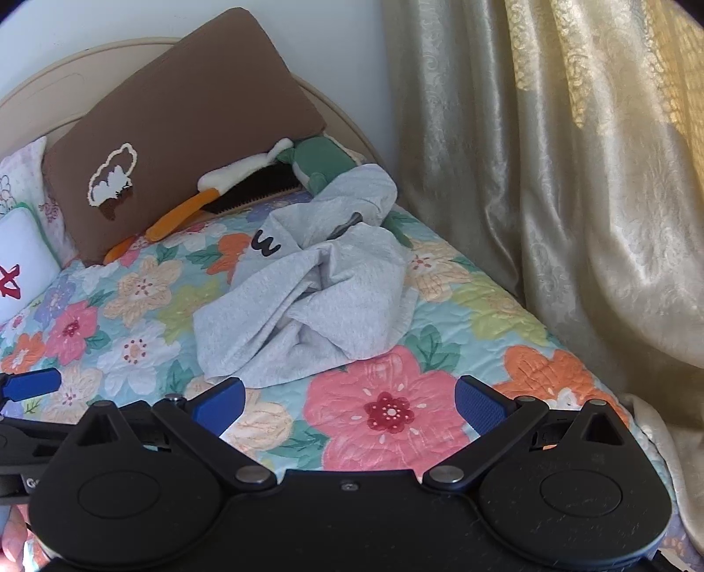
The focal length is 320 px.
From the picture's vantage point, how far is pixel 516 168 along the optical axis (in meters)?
0.563

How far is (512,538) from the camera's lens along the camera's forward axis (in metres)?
0.037

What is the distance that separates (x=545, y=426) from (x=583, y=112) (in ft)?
1.437

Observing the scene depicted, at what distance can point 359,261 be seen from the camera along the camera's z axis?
34.5cm

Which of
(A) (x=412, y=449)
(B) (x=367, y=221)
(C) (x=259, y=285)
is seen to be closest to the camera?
(A) (x=412, y=449)

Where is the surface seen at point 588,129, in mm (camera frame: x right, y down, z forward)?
(317, -234, 299)

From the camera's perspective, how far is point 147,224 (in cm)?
59.2

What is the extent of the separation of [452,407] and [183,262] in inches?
19.84

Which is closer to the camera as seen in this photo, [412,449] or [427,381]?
[412,449]

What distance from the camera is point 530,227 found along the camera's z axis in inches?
19.77

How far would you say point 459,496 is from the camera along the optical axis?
0.169 feet

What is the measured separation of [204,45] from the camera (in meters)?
0.473

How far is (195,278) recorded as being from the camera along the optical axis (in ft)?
1.649

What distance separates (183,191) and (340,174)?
34.0 cm

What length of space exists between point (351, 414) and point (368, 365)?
0.062m

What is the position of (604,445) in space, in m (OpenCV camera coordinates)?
(0.060, 0.033, 0.055)

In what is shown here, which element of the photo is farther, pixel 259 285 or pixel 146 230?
pixel 146 230

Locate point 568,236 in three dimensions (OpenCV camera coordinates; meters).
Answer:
(0.369, -0.117, 0.454)

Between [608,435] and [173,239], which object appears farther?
[173,239]

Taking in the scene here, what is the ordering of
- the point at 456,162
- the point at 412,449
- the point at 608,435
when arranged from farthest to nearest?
1. the point at 456,162
2. the point at 412,449
3. the point at 608,435

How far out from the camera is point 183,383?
1.147ft

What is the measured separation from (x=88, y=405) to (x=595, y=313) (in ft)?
2.554

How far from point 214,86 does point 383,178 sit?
409 millimetres
